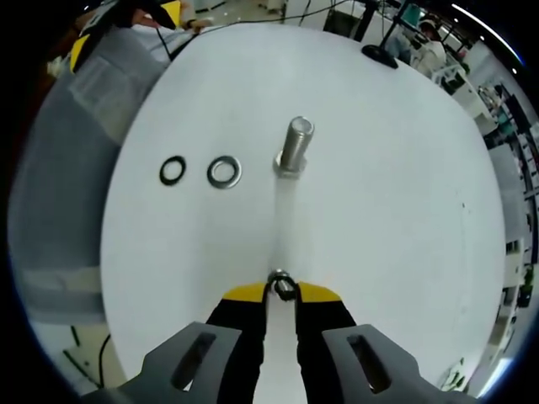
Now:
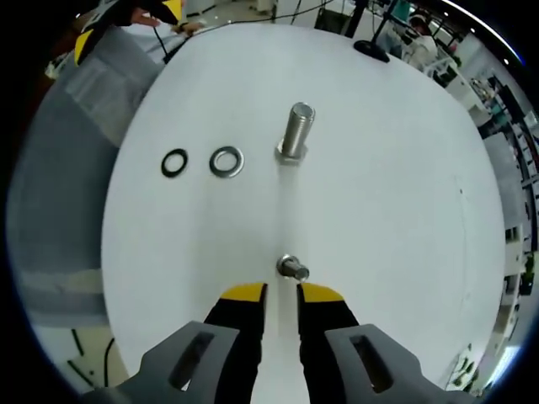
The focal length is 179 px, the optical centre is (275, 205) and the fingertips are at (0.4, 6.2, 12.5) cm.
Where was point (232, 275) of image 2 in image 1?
[228, 281]
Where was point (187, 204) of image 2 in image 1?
[184, 213]
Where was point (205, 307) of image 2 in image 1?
[206, 308]
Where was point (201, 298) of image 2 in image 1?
[200, 301]
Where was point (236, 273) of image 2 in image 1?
[232, 279]
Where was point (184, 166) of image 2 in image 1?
[182, 174]
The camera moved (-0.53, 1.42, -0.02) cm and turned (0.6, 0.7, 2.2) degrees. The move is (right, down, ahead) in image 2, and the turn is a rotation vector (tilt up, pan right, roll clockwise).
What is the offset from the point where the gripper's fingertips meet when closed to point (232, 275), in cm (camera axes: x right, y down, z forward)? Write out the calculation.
Same point in image 1: (228, 281)
Lens distortion: too large to triangulate
Estimated depth ≈ 14.8 cm
Right of the camera ≈ -3.9 cm
Down from the camera ≈ 6.3 cm
Offset = (right, down, depth) - fingertips = (-3.9, 6.3, 14.8) - (0.4, 6.2, 12.5) = (-4.3, 0.1, 2.3) cm
Between the fingers? no
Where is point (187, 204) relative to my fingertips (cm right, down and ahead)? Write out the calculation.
Same point in image 1: (184, 213)
Lens distortion: too large to triangulate
Estimated depth ≈ 15.9 cm
Right of the camera ≈ -8.6 cm
Down from the camera ≈ -0.1 cm
Offset = (right, down, depth) - fingertips = (-8.6, -0.1, 15.9) - (0.4, 6.2, 12.5) = (-9.0, -6.3, 3.4) cm
Between the fingers? no
